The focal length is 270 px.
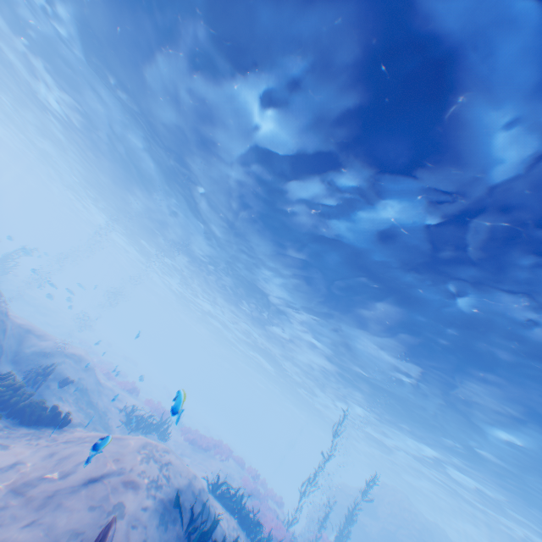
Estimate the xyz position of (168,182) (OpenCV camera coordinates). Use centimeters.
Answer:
(-661, -574, 1756)

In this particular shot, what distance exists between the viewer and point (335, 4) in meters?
5.93

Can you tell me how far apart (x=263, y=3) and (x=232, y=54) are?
1.83 m

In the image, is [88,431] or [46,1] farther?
[46,1]

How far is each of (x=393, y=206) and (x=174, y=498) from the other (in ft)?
33.6

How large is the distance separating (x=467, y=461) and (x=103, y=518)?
78.6ft

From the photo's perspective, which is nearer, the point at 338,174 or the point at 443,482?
the point at 338,174

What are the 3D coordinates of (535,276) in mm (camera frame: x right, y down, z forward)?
(7206, 150, 7379)

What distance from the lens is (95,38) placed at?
11891 millimetres

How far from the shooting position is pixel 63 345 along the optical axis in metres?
13.3

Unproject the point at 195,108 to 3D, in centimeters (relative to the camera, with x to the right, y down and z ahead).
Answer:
(-310, -663, 1109)

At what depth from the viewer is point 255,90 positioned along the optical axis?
8711 millimetres

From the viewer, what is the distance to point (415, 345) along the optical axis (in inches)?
523

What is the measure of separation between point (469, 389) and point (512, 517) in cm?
1957

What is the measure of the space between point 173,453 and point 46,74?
2355 centimetres

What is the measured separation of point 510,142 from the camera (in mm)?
5754

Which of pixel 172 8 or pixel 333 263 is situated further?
pixel 333 263

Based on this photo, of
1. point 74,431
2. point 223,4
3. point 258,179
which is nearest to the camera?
point 223,4

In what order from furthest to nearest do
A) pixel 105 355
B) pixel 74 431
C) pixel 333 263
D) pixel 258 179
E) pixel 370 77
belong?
pixel 105 355 → pixel 333 263 → pixel 258 179 → pixel 74 431 → pixel 370 77

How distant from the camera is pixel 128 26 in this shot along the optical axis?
10188 millimetres

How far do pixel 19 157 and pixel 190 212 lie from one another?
52905 millimetres

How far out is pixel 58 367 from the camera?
39.2 ft

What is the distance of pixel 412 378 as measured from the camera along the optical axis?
51.9 ft
